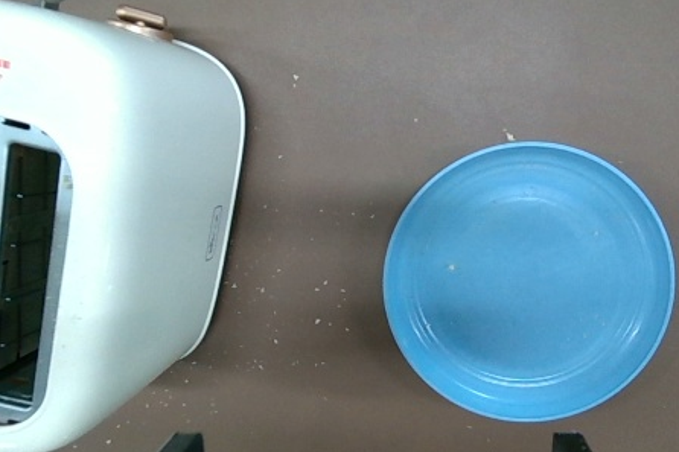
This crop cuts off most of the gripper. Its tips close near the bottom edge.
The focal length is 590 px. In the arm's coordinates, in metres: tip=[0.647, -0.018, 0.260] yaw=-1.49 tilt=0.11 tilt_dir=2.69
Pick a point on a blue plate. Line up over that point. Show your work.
Blue plate: at (529, 283)
Where the gripper would land: (424, 243)
Offset right in the image ≈ 0.074 m
Offset up in the image ≈ -0.032 m
Image right, in the arm's axes = (cos(yaw), sin(yaw)) = (cos(-1.49), sin(-1.49)) = (0.081, -0.997)
Image up, in the arm's axes = (-sin(yaw), cos(yaw)) = (0.997, 0.081)
Move = offset right × image right + offset up × image up = 0.074 × (0.081, -0.997) + (-0.032) × (0.997, 0.081) = (-0.026, -0.076) m
Target = tip + move = (0.647, -0.018) + (-0.026, -0.076) = (0.621, -0.094) m
Length of the move = √((-0.026)² + (-0.076)²) = 0.080 m
Lined up to begin with (within 0.02 m)? 0.080 ≥ 0.02, so no
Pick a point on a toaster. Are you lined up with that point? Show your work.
Toaster: at (96, 131)
Where the gripper would land: (424, 243)
Offset right in the image ≈ -0.139 m
Offset up in the image ≈ 0.087 m
Image right, in the arm's axes = (cos(yaw), sin(yaw)) = (cos(-1.49), sin(-1.49)) = (0.081, -0.997)
Image up, in the arm's axes = (-sin(yaw), cos(yaw)) = (0.997, 0.081)
Move = offset right × image right + offset up × image up = -0.139 × (0.081, -0.997) + 0.087 × (0.997, 0.081) = (0.075, 0.146) m
Target = tip + move = (0.647, -0.018) + (0.075, 0.146) = (0.722, 0.128) m
Length of the move = √(0.075² + 0.146²) = 0.164 m
Lined up (within 0.02 m)? 0.164 ≥ 0.02, so no
